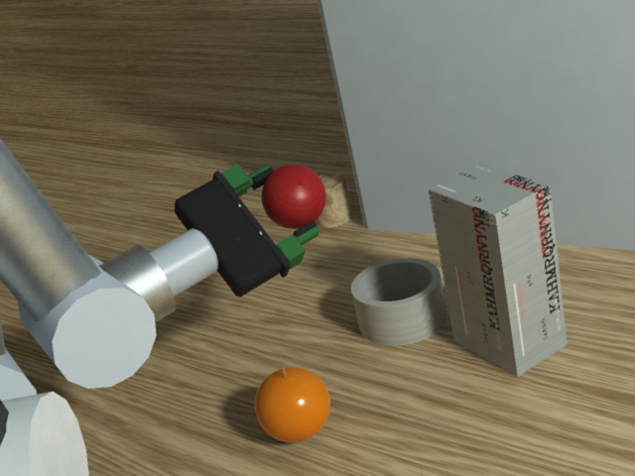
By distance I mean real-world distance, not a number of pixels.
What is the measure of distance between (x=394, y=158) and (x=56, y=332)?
1.650 ft

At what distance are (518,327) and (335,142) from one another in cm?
67.6

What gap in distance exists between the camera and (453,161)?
1.105 metres

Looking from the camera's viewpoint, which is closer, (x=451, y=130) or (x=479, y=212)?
(x=479, y=212)

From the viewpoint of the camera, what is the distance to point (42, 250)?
2.525ft

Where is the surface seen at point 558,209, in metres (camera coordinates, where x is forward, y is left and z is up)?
(1.069, -0.264, 0.031)

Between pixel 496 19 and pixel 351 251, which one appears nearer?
pixel 496 19

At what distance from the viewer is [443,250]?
0.912 metres

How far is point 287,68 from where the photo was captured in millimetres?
1876

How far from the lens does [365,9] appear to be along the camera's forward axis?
3.487 ft

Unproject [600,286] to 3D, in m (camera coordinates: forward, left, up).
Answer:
(1.001, -0.291, -0.049)

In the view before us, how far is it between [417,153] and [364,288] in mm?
193

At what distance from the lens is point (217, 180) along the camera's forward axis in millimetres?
911

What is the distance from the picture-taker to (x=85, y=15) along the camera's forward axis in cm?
269.2

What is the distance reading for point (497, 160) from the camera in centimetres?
107.6

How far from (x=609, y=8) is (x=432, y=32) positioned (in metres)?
0.190

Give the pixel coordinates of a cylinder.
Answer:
(335,201)

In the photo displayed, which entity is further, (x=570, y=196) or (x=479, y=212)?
(x=570, y=196)
